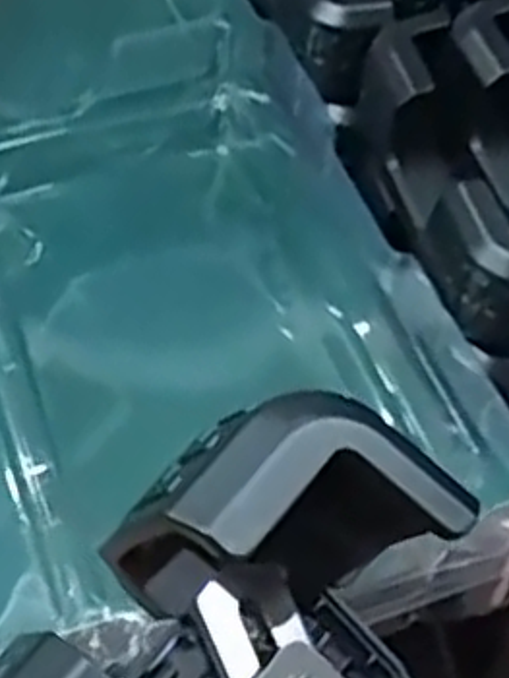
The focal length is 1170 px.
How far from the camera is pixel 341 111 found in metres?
0.365

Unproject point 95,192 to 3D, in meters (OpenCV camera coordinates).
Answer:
(-0.052, -0.048, 0.386)

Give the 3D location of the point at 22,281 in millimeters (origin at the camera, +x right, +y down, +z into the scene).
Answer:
(-76, -19, 383)

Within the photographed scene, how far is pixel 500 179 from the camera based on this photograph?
12.89 inches

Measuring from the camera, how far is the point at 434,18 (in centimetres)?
33.1

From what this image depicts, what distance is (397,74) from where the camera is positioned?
1.056ft

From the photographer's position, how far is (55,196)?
0.381 metres

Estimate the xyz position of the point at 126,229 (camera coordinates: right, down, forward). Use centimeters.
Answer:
(-4.3, -3.6, 39.3)

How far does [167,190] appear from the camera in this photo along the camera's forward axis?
15.51 inches

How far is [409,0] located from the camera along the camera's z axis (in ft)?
1.120

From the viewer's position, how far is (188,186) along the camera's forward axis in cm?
39.6

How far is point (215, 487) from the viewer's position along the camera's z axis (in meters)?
0.138
